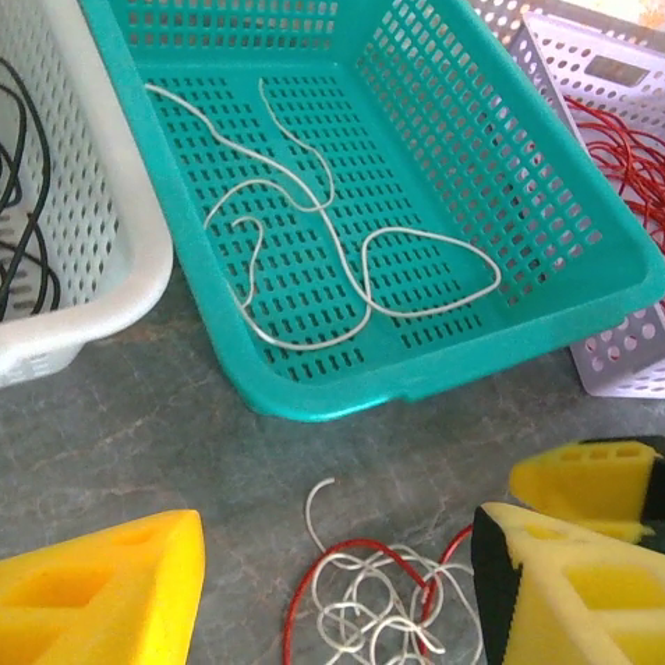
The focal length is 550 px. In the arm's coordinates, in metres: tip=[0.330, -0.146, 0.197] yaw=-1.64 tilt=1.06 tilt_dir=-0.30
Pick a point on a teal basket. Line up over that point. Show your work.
Teal basket: at (438, 138)
Going straight down, the gripper lands at: (186, 621)
Error right in the picture ≈ 0.135 m
Error up in the picture ≈ 0.319 m
Picture right, in the arm's axes = (cos(yaw), sin(yaw)) = (cos(-1.64), sin(-1.64)) = (-0.069, -0.998)
Picture up, in the arm's axes = (-sin(yaw), cos(yaw)) = (0.998, -0.069)
Move = error right · picture right + error up · picture up = 0.135 · (-0.069, -0.998) + 0.319 · (0.998, -0.069) = (0.309, -0.157) m
New position = tip + move = (0.330, -0.146) + (0.309, -0.157) = (0.639, -0.303) m
Length of the move = √(0.309² + (-0.157)²) = 0.347 m
Lined up before moving (within 0.02 m)? 0.347 ≥ 0.02, so no
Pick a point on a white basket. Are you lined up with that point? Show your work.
White basket: at (106, 233)
Going straight down, the gripper lands at: (186, 621)
Error right in the picture ≈ -0.063 m
Error up in the picture ≈ 0.136 m
Picture right, in the arm's axes = (cos(yaw), sin(yaw)) = (cos(-1.64), sin(-1.64)) = (-0.069, -0.998)
Picture up, in the arm's axes = (-sin(yaw), cos(yaw)) = (0.998, -0.069)
Move = error right · picture right + error up · picture up = -0.063 · (-0.069, -0.998) + 0.136 · (0.998, -0.069) = (0.140, 0.053) m
New position = tip + move = (0.330, -0.146) + (0.140, 0.053) = (0.470, -0.093) m
Length of the move = √(0.140² + 0.053²) = 0.150 m
Lined up (within 0.02 m)? 0.150 ≥ 0.02, so no
